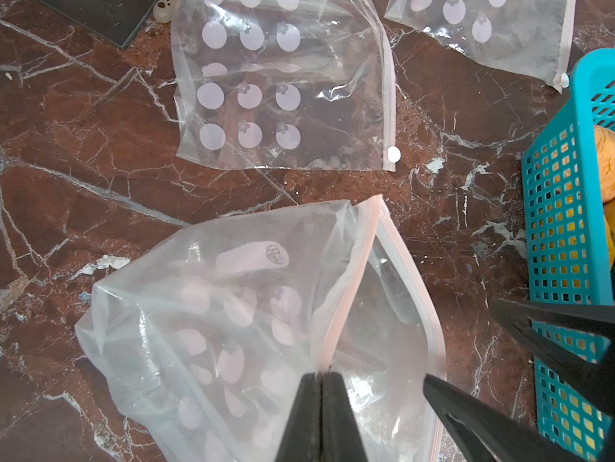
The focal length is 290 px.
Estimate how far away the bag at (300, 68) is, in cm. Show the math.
Actual span: about 22.1 cm
Edge pixels: (175, 68), (393, 68)
Span in pixels = 393 - 175 = 218 px
Depth = focal length * actual span / span in pixels = 290 * 22.1 / 218 = 29.4 cm
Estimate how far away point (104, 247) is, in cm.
27.6
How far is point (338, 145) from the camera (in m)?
0.30
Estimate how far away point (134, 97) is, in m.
0.30
